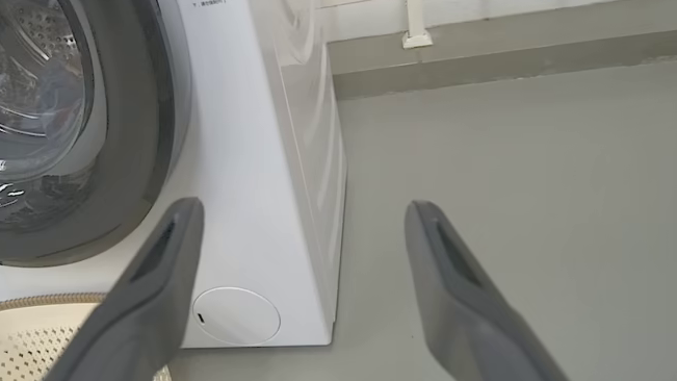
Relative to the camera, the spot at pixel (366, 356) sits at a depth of 0.641 metres.
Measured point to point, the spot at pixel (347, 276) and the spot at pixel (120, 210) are 0.376 metres apart.
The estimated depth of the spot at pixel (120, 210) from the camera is 0.465 metres.
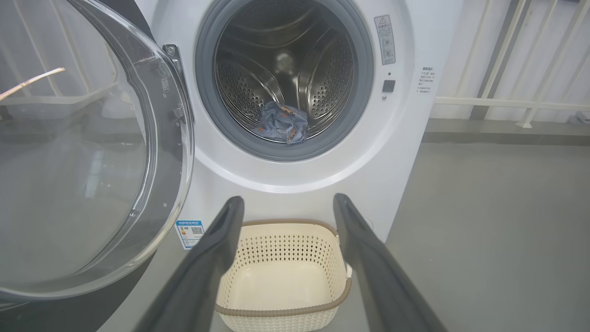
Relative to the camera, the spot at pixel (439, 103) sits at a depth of 1.346 metres.
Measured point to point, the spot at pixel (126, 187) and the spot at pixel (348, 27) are 0.410 metres apart.
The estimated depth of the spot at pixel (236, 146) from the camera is 0.471 metres.
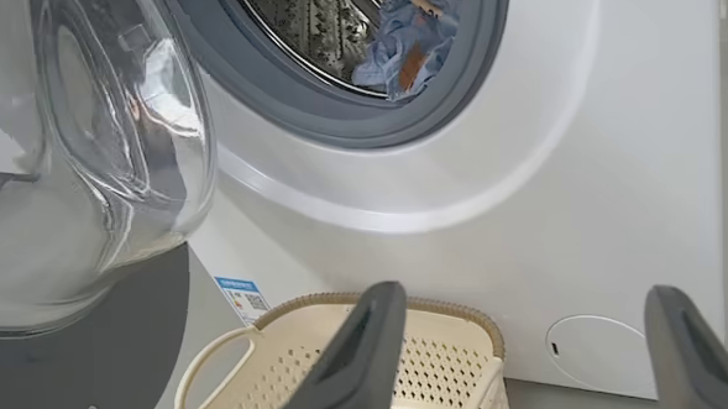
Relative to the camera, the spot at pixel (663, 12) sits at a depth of 0.312 metres.
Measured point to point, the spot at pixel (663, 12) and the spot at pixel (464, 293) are 0.312 metres apart.
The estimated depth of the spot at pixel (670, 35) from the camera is 0.316 metres.
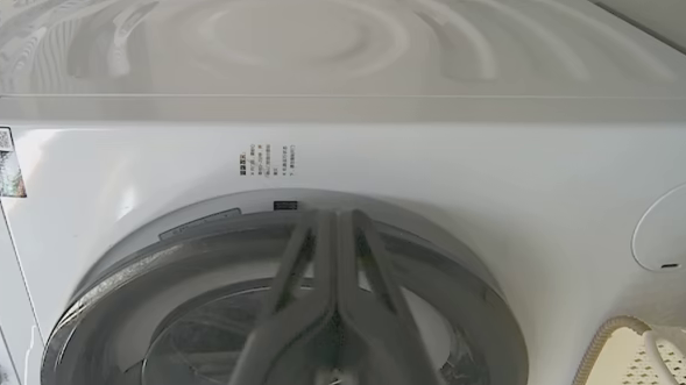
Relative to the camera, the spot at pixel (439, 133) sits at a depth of 0.451 metres.
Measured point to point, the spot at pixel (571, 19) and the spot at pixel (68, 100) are 0.560 metres apart.
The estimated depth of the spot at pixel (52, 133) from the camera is 0.424 metres.
